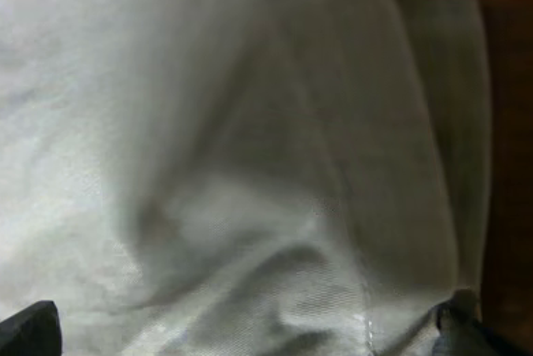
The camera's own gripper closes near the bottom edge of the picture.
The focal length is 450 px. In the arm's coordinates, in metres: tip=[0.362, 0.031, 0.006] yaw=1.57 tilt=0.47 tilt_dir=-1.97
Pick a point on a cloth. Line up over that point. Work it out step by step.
Cloth: at (151, 122)
Spot straight below the gripper: (273, 308)
Gap right in the image ≈ -0.031 m
Gap up in the image ≈ 0.043 m
Image right, in the arm's axes = (cos(yaw), sin(yaw)) = (cos(1.57), sin(1.57)) = (0.001, 1.000)
Image up, in the arm's axes = (-sin(yaw), cos(yaw)) = (-1.000, 0.001)
Move = gap right · image right + gap up · image up = -0.031 · (0.001, 1.000) + 0.043 · (-1.000, 0.001) = (-0.043, -0.031) m
New position = tip + move = (0.362, 0.031) + (-0.043, -0.031) = (0.319, 0.000) m
Length of the move = √((-0.043)² + (-0.031)²) = 0.053 m
Lined up before the move (within 0.02 m)? 0.053 ≥ 0.02, so no
